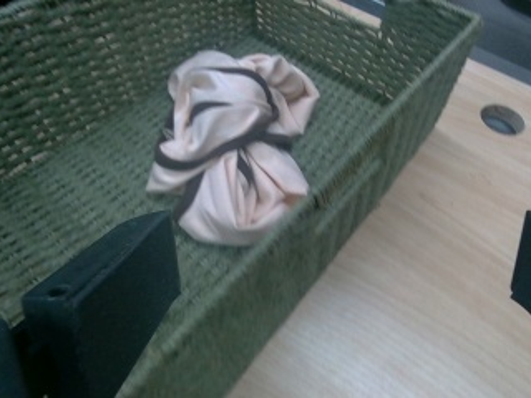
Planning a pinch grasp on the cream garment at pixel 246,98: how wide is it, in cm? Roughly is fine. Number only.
12
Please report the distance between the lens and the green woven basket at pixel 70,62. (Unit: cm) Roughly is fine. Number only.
29
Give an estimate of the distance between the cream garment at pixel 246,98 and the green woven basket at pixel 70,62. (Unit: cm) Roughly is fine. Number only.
15
